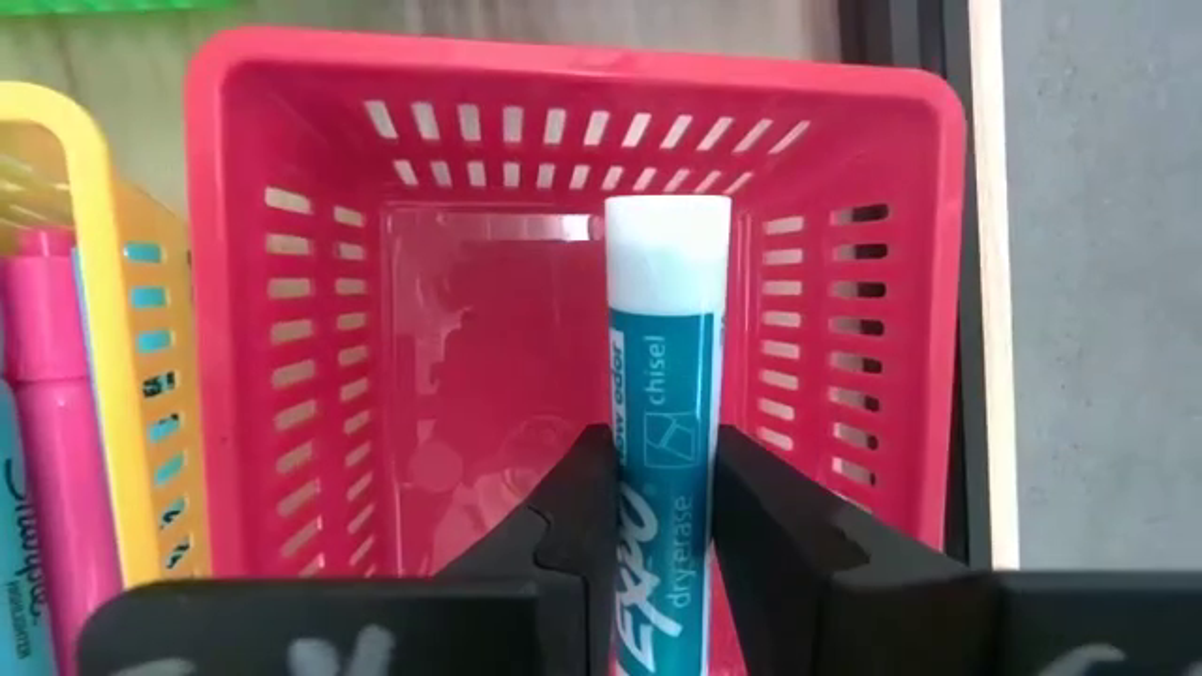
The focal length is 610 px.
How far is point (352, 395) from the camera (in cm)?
12.4
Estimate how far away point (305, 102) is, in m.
0.090
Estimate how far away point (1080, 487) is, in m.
0.547
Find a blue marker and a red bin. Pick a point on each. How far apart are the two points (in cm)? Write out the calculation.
Blue marker: at (662, 395), depth ≈ 8.3 cm
Red bin: at (301, 357), depth ≈ 10.3 cm
Offset across the image ≈ 5.9 cm
Depth offset = 10.3 − 8.3 = 2.0 cm
Total distance = √(offset across the image² + depth offset²) = √(5.9² + 2.0²) = 6.2 cm
